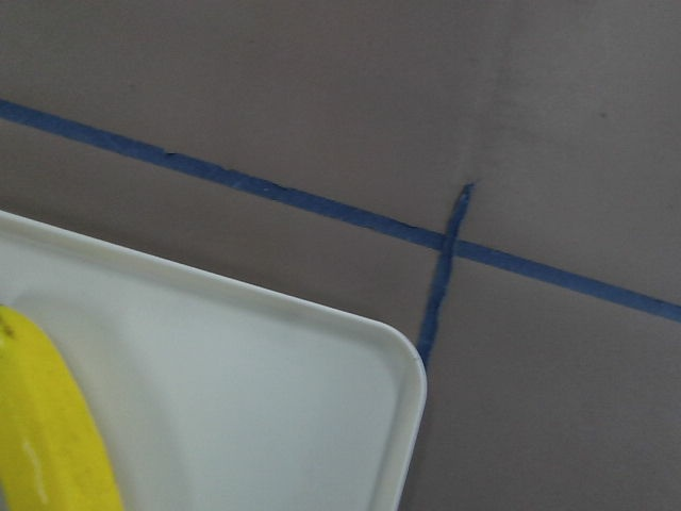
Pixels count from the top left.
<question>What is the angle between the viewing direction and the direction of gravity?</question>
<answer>about 13 deg</answer>
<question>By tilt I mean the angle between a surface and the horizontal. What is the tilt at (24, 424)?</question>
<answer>about 2 deg</answer>
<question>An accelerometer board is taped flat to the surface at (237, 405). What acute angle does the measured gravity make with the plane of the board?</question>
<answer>about 90 deg</answer>
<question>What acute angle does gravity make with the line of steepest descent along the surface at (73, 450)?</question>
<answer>about 38 deg</answer>
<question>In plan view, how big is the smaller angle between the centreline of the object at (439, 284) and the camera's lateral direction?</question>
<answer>about 74 deg</answer>
